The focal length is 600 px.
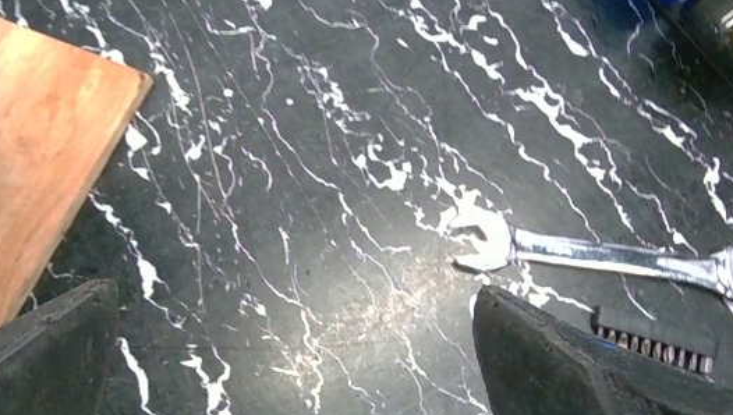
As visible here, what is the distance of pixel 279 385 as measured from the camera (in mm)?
391

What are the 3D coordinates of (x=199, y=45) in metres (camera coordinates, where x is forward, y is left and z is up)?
(0.480, 0.135, 0.131)

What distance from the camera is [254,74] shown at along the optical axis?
1.549 ft

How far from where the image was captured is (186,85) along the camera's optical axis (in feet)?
1.529

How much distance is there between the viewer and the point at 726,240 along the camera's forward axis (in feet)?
1.451

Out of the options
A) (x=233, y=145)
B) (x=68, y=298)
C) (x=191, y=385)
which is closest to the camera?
(x=68, y=298)

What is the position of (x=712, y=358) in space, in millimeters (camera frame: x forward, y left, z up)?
(406, -221, -97)

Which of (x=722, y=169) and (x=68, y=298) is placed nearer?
(x=68, y=298)

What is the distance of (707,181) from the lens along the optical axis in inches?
18.00

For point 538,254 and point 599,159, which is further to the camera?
point 599,159

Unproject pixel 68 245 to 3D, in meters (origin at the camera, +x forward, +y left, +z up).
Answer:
(0.416, 0.216, -0.028)

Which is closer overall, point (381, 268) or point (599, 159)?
point (381, 268)

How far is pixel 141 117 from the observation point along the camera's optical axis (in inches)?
17.88

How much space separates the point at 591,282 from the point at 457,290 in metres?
0.091

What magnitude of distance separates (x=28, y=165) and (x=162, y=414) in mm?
209

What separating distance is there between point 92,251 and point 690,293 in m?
0.416

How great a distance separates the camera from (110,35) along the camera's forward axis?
479 mm

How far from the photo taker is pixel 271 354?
398mm

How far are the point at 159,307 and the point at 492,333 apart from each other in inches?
12.54

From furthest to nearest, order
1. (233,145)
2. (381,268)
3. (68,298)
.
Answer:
(233,145) > (381,268) > (68,298)

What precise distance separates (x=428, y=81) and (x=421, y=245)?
133 mm

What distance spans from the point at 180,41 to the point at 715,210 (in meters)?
0.420

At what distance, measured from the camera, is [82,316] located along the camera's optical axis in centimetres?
12.0
